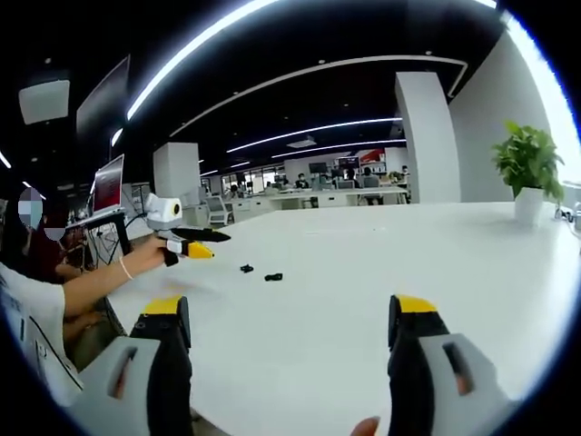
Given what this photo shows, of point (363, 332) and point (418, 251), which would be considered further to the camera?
point (418, 251)

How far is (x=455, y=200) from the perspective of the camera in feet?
6.66

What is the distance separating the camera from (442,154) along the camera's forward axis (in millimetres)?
1986

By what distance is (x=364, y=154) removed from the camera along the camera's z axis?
15.323 feet

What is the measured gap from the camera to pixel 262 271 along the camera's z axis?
0.38 metres

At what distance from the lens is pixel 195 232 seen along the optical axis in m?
0.40

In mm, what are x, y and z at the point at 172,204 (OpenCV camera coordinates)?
(-256, -25, 358)

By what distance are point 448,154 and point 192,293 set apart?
3.11m

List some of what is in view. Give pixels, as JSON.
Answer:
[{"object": "potted plant", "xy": [526, 168]}, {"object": "screen", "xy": [110, 186]}]

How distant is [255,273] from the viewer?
1.209 ft

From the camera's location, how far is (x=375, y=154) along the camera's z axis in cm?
458.4

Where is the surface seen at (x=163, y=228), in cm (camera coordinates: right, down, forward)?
(-26.2, 2.5, 33.5)

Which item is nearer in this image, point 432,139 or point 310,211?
point 310,211

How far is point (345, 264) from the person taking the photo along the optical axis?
0.36 meters

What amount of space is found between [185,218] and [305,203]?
3.11 meters

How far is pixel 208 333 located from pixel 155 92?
363.9 centimetres

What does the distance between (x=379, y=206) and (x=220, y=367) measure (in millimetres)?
1058

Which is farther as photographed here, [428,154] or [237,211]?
[237,211]
